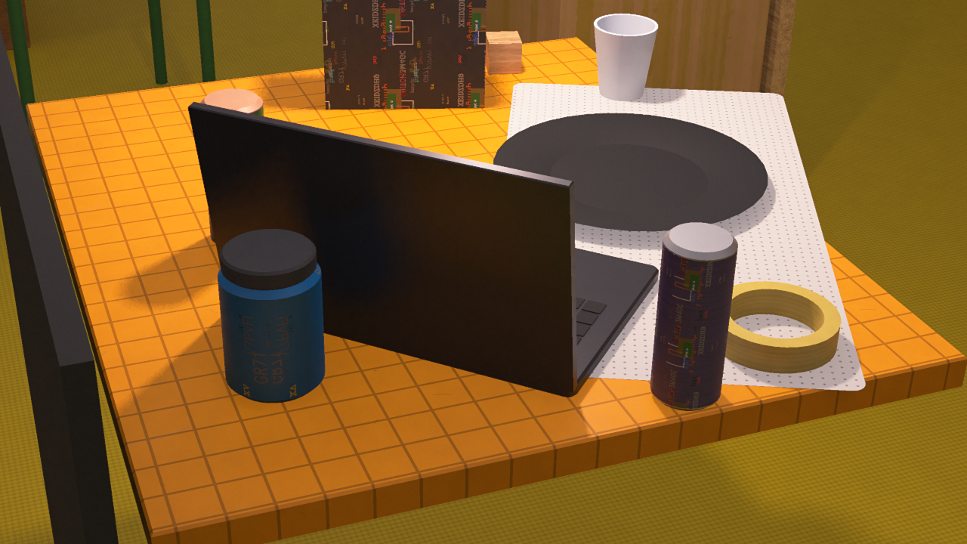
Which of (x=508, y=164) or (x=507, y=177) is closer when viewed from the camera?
(x=507, y=177)

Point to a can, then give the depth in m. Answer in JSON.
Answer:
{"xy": [693, 315], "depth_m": 1.050}

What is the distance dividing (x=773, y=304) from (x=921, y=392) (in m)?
0.135

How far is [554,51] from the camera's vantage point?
1730mm

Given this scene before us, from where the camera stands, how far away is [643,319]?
1207 millimetres

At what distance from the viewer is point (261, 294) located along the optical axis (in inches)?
41.13

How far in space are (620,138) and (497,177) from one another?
52.0 centimetres

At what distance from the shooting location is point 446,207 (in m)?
1.041

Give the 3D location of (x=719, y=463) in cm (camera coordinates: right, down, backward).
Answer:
(35.9, 29.1, -225.0)

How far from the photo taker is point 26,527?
2090 millimetres

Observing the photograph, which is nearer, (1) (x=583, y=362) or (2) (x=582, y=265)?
(1) (x=583, y=362)

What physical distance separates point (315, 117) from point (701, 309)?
63.2cm

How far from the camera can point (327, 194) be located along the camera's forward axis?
1083mm

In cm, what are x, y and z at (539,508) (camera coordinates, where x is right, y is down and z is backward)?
(8.2, 34.4, -214.7)

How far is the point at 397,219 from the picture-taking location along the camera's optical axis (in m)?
1.068

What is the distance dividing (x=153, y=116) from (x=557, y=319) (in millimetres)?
658

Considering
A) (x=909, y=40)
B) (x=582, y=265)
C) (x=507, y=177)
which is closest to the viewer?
(x=507, y=177)

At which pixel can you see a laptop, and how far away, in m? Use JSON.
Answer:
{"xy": [426, 247], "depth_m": 1.073}

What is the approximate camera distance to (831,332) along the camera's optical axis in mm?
1150
